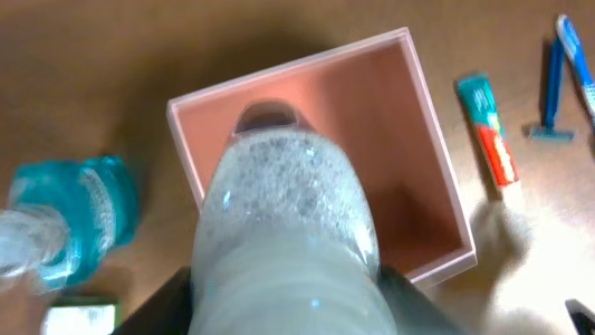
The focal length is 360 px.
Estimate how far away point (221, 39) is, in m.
0.353
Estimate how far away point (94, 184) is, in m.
0.251
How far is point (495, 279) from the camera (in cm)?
39.9
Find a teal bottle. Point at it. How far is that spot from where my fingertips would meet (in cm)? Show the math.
Where the fingertips would meet: pixel (288, 285), depth ≈ 9.5 cm
Teal bottle: pixel (45, 240), depth ≈ 19.2 cm
Forward = object depth - fingertip depth = 19.2 - 9.5 = 9.7 cm
Right of the fingertips ≈ -13.1 cm
Down from the fingertips ≈ 1.1 cm
Total distance = √(forward² + right² + down²) = √(9.7² + (-13.1)² + 1.1²) = 16.3 cm
